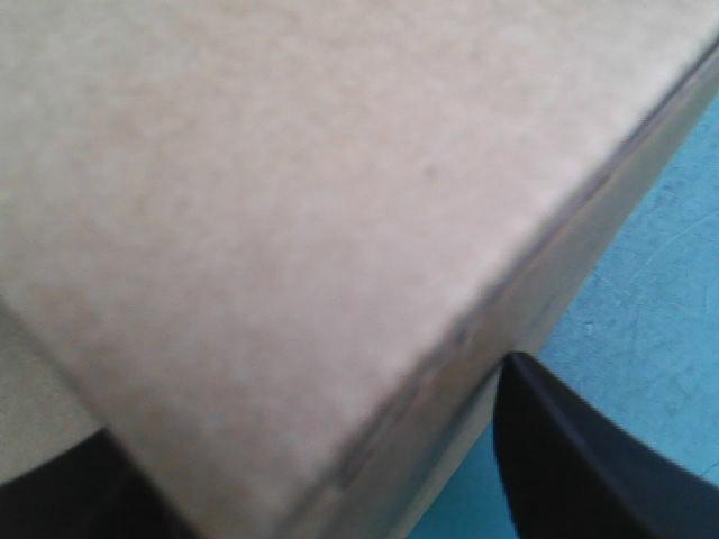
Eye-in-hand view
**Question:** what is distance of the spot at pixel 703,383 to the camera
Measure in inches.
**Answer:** Looks like 8.7 inches.

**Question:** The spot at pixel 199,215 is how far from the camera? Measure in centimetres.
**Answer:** 7.3 centimetres or so.

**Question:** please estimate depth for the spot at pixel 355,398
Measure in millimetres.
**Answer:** 62 millimetres, roughly.

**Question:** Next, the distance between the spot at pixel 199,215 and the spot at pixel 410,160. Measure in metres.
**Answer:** Approximately 0.029 metres.

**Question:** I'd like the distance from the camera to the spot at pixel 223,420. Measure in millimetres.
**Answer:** Around 61 millimetres.

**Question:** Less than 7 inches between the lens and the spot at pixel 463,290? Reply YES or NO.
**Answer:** YES

